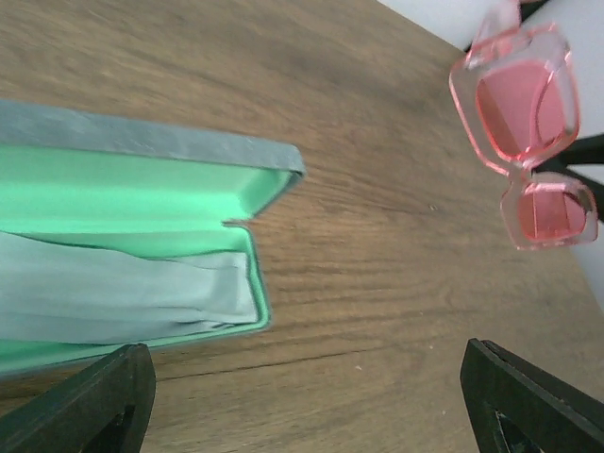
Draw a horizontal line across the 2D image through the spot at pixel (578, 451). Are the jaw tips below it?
no

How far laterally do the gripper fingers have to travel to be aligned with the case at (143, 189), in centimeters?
left by 8.0

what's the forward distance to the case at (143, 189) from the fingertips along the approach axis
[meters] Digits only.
0.100

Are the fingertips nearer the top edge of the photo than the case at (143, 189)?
no

